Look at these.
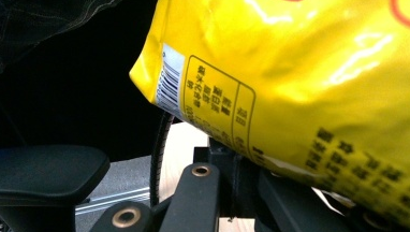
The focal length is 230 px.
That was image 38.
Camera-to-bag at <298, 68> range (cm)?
5.4 centimeters
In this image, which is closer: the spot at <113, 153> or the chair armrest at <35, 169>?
The chair armrest at <35, 169>
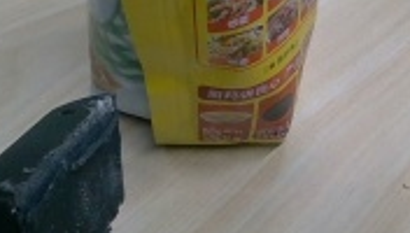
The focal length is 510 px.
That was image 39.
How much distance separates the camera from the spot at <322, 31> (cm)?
22.9 centimeters
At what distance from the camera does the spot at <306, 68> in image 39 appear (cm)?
21.4 centimeters
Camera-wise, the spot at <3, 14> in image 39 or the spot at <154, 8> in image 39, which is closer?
The spot at <154, 8> in image 39
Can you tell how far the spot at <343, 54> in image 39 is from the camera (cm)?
21.9 centimeters
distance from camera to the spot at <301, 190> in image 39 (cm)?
17.6 centimeters
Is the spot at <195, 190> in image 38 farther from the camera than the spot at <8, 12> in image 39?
No
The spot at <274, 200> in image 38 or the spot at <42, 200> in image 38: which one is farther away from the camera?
The spot at <42, 200> in image 38
